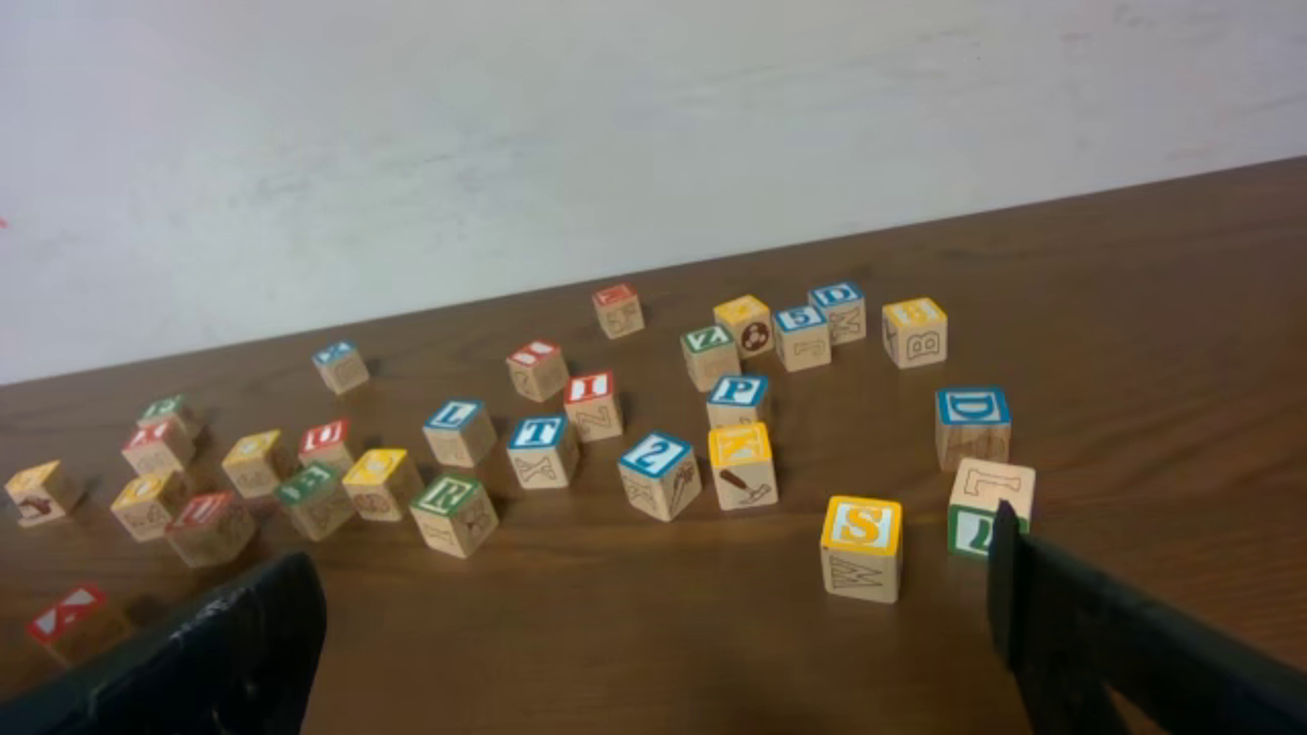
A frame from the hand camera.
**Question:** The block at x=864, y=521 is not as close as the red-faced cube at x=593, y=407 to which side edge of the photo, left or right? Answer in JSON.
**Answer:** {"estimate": "left"}

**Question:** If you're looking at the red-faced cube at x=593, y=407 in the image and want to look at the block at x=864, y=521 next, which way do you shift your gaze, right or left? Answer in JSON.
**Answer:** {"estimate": "right"}

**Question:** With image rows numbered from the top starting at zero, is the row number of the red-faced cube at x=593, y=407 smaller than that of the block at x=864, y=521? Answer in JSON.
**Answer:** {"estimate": "yes"}

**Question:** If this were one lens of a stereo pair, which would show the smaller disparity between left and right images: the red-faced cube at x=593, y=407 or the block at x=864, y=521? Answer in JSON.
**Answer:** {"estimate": "the red-faced cube"}

